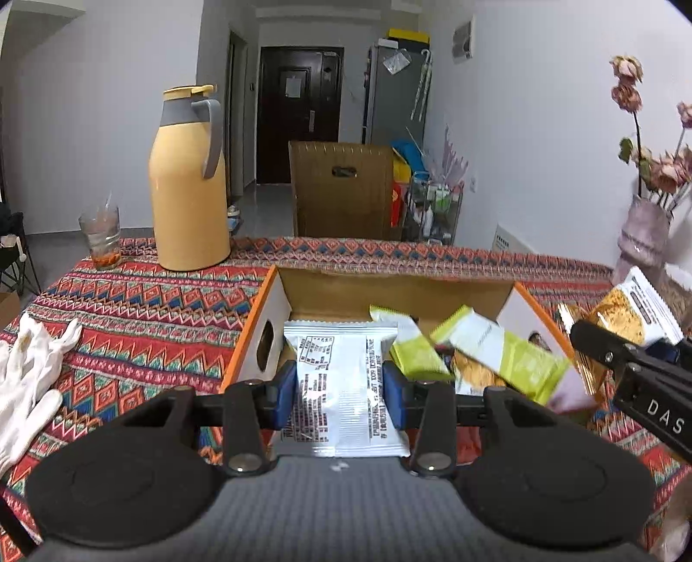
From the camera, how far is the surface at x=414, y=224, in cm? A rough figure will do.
Approximately 216 cm.

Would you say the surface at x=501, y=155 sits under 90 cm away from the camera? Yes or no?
No

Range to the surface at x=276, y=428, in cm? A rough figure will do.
Roughly 10 cm.

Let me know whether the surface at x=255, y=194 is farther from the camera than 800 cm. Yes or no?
No

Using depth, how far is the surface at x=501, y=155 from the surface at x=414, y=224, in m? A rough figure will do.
0.83 m

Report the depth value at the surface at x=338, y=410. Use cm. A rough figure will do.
I'd estimate 13 cm.

